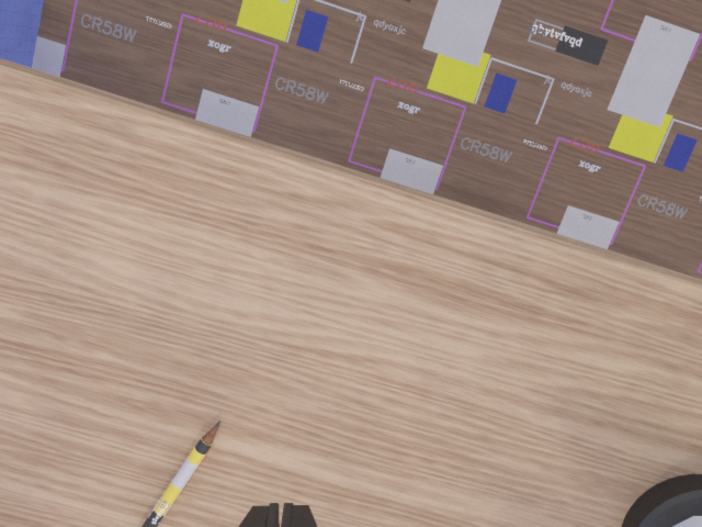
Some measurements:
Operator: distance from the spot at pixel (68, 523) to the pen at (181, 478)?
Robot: 3.5 inches
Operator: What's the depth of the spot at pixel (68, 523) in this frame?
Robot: 18.1 inches
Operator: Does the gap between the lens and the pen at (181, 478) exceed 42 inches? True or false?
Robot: False
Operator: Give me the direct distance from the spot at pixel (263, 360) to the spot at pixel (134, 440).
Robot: 4.0 inches
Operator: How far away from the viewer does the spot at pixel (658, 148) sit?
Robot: 49.4 inches
